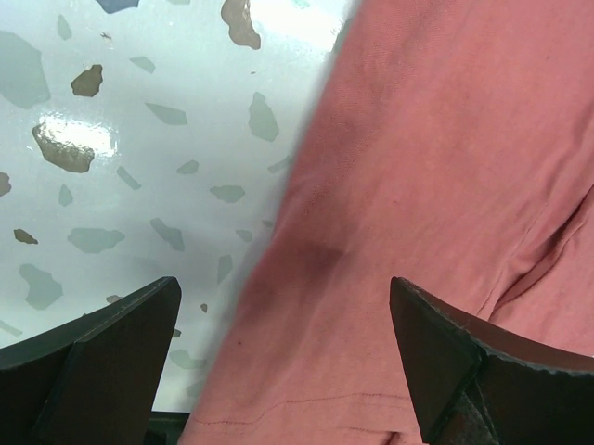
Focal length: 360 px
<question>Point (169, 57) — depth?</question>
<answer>That's 0.129 metres.</answer>
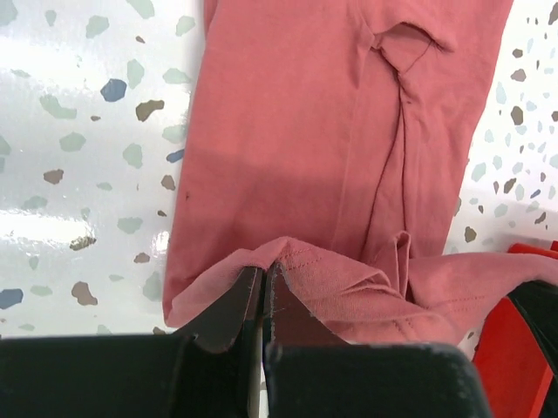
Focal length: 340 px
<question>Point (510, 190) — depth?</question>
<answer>That's 0.356 metres.</answer>
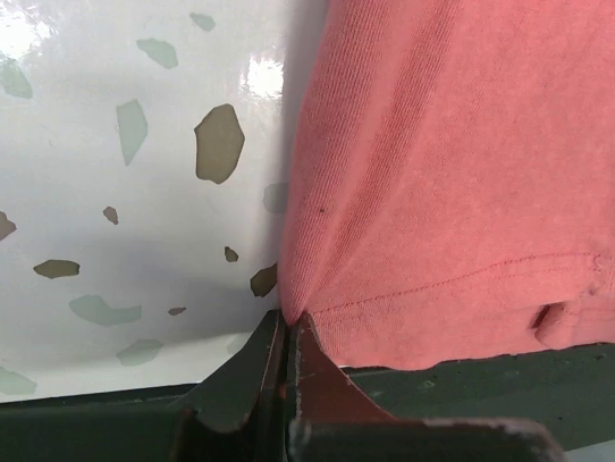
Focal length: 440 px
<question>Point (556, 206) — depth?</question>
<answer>That's 0.163 metres.</answer>
